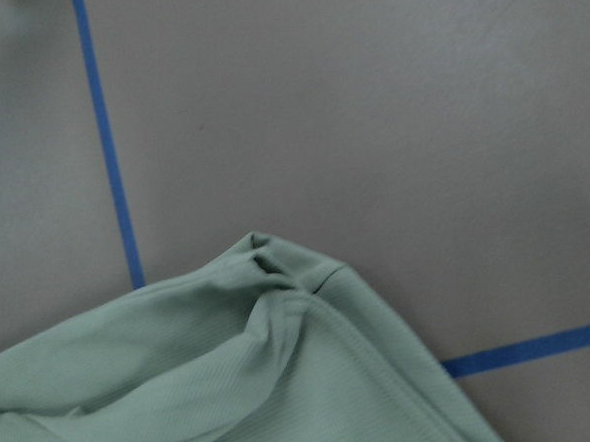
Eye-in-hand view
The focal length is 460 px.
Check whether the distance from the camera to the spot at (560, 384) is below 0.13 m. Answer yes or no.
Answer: No.
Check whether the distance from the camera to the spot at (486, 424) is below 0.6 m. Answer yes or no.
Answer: Yes.
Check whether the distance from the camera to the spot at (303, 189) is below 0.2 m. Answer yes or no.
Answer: No.
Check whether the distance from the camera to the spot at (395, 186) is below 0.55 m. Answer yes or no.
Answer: Yes.
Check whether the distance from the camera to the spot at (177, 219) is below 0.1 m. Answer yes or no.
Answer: No.
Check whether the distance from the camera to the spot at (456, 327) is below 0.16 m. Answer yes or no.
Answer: No.
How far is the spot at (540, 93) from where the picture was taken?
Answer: 0.244 m.
